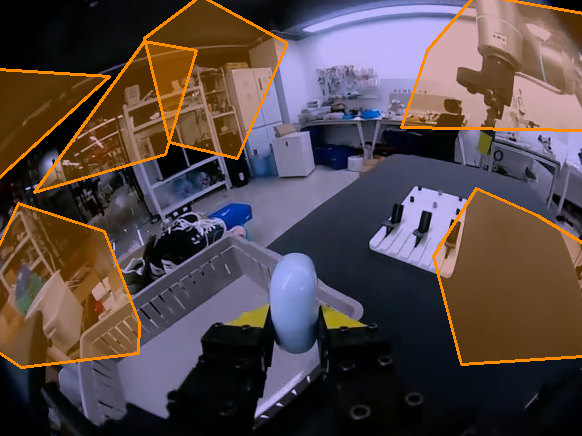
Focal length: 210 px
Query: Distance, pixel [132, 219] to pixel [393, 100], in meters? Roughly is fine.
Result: 4.7m
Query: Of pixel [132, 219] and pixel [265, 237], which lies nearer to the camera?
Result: pixel [265, 237]
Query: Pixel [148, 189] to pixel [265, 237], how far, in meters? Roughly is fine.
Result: 1.9m
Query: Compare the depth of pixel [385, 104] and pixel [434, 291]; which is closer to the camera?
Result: pixel [434, 291]
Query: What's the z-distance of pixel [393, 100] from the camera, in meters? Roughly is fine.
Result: 2.5m
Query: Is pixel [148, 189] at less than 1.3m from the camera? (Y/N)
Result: N
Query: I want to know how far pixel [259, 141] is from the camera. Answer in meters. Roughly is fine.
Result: 3.3m
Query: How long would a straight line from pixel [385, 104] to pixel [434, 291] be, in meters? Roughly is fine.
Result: 3.3m
